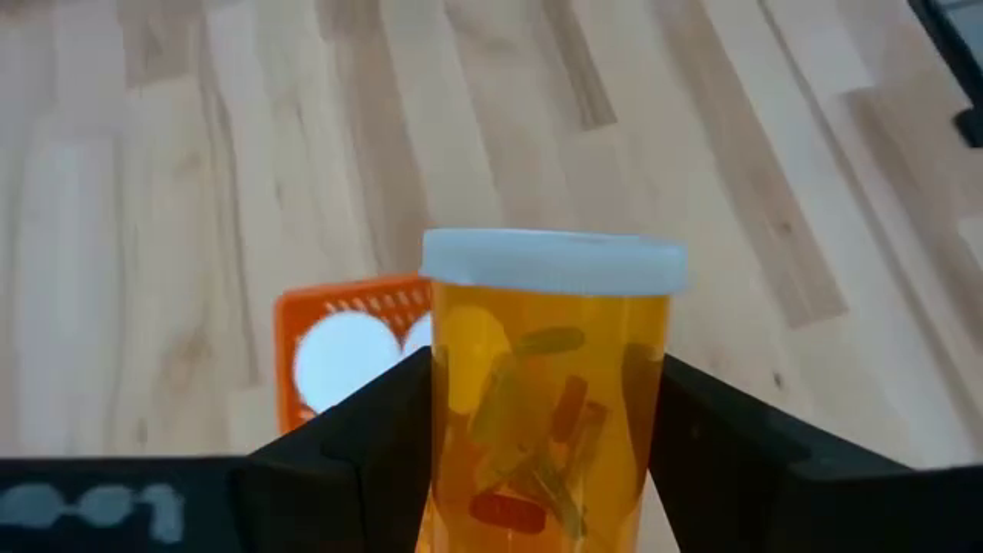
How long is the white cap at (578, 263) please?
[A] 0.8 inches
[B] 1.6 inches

B

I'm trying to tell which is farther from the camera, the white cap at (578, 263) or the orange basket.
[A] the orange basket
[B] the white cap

A

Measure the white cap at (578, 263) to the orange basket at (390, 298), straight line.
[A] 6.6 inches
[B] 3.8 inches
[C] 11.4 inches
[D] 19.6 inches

A

